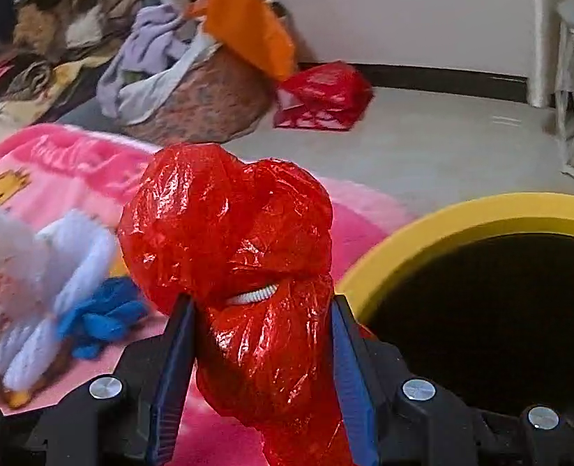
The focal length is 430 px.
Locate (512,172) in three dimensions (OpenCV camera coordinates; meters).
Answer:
(0.624, -0.156, 1.054)

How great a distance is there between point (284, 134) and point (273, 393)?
4.774ft

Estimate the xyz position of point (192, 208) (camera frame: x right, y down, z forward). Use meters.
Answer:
(-0.025, -0.006, 0.112)

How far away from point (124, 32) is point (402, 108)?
1.194 metres

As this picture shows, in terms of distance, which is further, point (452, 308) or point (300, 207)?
point (452, 308)

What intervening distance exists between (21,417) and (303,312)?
0.074 metres

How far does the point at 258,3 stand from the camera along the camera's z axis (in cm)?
139.9

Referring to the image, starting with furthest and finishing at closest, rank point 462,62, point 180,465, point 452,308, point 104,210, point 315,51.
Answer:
point 315,51, point 462,62, point 104,210, point 452,308, point 180,465

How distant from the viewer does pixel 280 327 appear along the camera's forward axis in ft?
0.354

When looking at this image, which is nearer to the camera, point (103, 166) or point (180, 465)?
point (180, 465)

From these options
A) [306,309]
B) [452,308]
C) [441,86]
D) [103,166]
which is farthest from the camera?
[441,86]

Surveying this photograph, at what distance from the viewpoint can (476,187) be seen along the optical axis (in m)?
1.057

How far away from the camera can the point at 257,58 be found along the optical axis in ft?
4.859

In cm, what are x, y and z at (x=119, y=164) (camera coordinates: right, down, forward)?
(-19.7, -7.9, 47.5)

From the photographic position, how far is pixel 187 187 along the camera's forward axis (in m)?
0.113

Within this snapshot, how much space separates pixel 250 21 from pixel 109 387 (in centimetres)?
154.4

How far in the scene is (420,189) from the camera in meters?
1.112

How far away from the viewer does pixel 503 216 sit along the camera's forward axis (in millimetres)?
259

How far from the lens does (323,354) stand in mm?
111

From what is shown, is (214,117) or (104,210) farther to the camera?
(214,117)

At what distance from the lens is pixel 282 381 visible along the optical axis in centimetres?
10.6

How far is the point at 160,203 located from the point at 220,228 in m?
0.018

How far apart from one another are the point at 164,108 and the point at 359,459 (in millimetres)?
1478
